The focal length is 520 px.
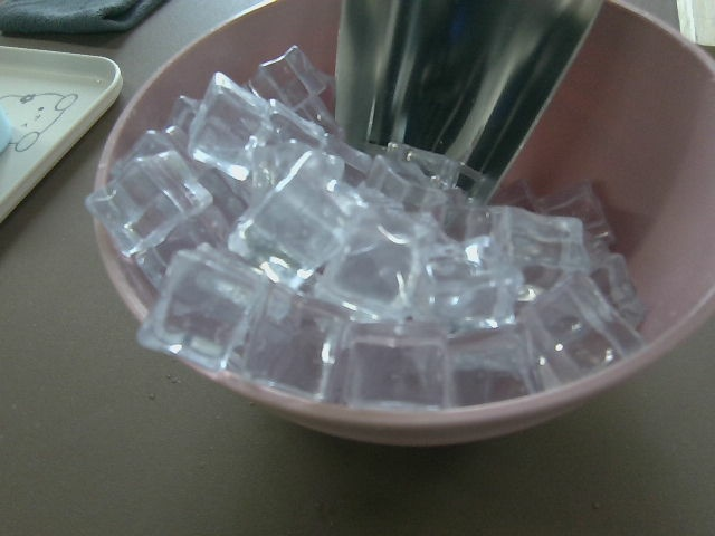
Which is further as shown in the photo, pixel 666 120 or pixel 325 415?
pixel 666 120

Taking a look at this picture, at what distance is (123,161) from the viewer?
0.527ft

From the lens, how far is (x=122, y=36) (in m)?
0.397

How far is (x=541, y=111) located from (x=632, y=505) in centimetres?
14.2

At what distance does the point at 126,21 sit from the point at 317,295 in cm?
36.3

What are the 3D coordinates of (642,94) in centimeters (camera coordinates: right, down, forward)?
(10.8, -6.7, 19.6)

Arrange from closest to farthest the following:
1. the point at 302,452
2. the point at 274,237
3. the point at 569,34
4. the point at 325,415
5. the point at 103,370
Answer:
the point at 325,415 → the point at 274,237 → the point at 569,34 → the point at 302,452 → the point at 103,370

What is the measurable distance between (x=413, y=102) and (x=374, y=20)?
0.106 ft

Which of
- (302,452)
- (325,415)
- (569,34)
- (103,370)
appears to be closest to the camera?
(325,415)

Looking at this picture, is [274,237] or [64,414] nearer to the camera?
[274,237]

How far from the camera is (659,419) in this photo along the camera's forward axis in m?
0.194

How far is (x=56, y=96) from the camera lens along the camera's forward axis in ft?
1.157

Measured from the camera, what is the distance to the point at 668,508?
6.96 inches

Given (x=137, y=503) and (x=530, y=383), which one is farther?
(x=137, y=503)

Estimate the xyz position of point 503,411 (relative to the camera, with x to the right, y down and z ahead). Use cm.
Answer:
(3.0, 2.9, 10.9)

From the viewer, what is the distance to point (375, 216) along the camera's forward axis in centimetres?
16.2

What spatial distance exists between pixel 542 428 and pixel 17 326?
0.783 ft

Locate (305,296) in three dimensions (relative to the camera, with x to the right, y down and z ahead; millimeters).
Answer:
(-14, 7, 140)

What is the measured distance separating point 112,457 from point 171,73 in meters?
0.149

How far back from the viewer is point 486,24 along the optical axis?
0.591 feet

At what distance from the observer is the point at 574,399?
109mm

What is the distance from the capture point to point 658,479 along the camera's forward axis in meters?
0.182
